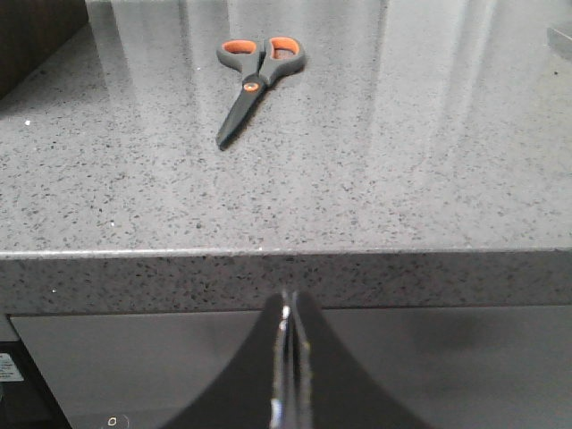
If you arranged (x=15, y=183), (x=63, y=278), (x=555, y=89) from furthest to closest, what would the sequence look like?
(x=555, y=89) → (x=15, y=183) → (x=63, y=278)

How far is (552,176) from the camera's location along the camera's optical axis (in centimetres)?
24.7

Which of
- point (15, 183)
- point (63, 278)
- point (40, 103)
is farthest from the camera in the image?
point (40, 103)

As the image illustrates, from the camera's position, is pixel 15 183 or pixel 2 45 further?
pixel 2 45

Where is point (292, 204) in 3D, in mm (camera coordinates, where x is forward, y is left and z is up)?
(225, -2, 1)

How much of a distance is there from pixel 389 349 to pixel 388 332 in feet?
0.046

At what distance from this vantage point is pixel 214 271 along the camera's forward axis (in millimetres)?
201

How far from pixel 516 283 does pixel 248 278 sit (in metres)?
0.127

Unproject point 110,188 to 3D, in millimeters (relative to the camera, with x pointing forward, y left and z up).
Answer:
(234, 95, 9)

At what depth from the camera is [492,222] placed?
0.703 ft

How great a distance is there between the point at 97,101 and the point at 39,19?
0.122 m

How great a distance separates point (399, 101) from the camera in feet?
1.075

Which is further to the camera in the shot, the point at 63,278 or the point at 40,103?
the point at 40,103

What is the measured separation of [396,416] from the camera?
0.207 feet

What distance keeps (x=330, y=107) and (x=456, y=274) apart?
0.524ft

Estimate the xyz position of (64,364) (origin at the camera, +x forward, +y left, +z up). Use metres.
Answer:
(0.236, 0.120, -0.085)

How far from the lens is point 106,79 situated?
0.352 m

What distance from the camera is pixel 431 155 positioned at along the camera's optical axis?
26.5cm

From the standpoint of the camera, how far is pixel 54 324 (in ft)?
0.717

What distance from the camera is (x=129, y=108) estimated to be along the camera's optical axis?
12.26 inches

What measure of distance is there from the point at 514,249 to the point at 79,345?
218 millimetres

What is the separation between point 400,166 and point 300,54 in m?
0.172

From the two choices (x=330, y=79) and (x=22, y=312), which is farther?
(x=330, y=79)
